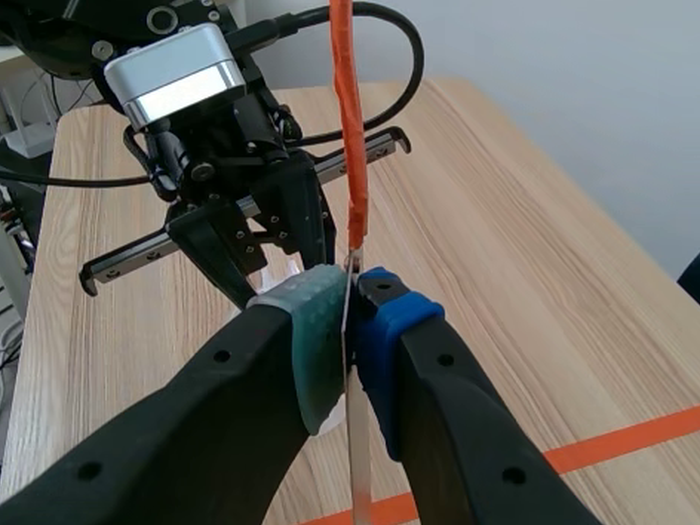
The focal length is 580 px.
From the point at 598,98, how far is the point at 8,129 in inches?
82.20

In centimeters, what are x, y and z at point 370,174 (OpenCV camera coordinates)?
(2.5, -10.6, 70.5)

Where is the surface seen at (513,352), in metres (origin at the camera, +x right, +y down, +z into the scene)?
(0.141, 0.078, 0.490)

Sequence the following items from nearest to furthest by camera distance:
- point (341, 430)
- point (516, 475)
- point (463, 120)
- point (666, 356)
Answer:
point (516, 475)
point (341, 430)
point (666, 356)
point (463, 120)

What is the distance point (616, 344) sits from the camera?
1.619 feet

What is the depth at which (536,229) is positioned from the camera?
0.623 m

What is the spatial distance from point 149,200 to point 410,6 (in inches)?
28.20

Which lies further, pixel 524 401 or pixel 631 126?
pixel 631 126

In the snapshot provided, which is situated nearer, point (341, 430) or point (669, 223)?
point (341, 430)

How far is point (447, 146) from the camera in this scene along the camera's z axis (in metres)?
0.759

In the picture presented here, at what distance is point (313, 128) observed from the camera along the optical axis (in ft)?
2.599

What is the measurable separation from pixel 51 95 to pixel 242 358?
2097 mm

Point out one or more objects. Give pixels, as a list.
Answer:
- plate [349, 74]

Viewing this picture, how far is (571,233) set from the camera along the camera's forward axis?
61.5cm

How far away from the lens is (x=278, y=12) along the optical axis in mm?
1333

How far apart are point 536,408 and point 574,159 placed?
0.775 m

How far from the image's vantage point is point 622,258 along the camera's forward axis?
583 mm

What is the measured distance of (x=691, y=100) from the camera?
35.87 inches
